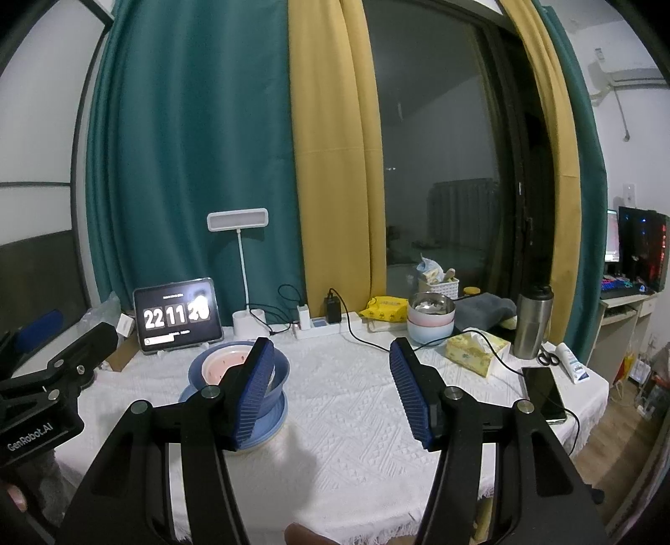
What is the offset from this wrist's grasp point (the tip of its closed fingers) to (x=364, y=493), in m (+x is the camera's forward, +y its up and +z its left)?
(0.108, -0.243, -0.041)

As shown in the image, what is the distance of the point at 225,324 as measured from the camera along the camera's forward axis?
29.45 inches

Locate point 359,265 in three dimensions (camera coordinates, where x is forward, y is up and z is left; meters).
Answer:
(0.722, 0.025, -0.079)

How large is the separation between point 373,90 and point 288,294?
62.9 cm

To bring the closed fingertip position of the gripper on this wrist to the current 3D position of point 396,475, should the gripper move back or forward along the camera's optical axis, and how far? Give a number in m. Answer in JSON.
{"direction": "forward", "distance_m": 0.130}

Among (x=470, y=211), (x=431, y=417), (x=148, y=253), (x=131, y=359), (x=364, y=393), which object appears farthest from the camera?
(x=470, y=211)

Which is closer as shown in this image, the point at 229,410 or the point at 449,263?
the point at 229,410

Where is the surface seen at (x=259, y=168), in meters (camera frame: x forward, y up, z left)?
(0.644, 0.288, 0.197)

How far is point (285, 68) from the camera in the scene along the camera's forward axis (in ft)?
1.851

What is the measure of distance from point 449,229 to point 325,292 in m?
0.864

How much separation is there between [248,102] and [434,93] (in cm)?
100.9

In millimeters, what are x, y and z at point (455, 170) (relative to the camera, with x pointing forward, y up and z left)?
(1159, 539, -651)

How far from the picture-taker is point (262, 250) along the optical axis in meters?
0.694

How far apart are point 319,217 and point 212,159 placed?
13.49 inches

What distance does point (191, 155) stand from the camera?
596 mm

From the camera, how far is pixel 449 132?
1.093 m

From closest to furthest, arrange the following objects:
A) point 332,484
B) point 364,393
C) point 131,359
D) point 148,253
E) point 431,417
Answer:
point 431,417 < point 332,484 < point 364,393 < point 131,359 < point 148,253

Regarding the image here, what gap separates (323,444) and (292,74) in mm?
848

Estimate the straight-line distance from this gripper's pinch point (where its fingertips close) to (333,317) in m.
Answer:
0.580

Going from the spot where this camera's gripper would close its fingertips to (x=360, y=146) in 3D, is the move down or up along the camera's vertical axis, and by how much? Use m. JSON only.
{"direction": "up", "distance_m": 0.364}

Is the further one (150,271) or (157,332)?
(150,271)

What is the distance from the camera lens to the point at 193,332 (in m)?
0.614

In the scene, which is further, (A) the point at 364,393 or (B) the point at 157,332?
(B) the point at 157,332

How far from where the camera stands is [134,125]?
1.620ft

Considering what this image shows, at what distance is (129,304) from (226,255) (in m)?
0.426

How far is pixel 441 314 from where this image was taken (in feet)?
1.891

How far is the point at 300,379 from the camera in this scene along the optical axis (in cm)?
50.2
